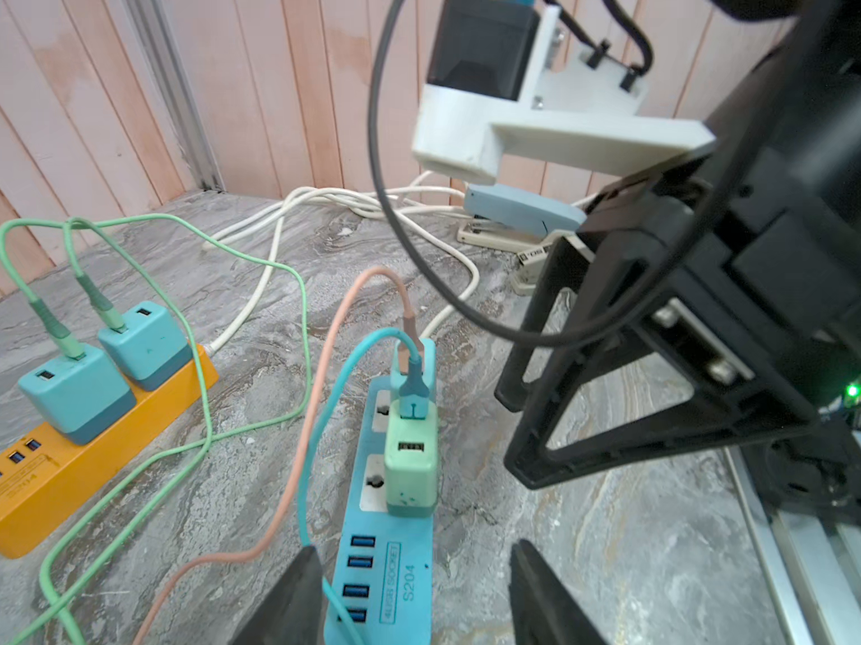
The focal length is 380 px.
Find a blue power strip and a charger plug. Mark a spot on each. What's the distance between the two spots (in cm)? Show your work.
Blue power strip: pixel (383, 577), depth ≈ 18.1 cm
Charger plug: pixel (147, 348), depth ≈ 25.2 cm
Gap across the image ≈ 19.3 cm
Depth gap = 25.2 - 18.1 = 7.1 cm
Straight-line distance = sqrt(gap across the image^2 + depth gap^2) = sqrt(19.3^2 + 7.1^2) = 20.6 cm
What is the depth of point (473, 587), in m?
0.205
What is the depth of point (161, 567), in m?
0.214
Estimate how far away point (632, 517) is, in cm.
23.0
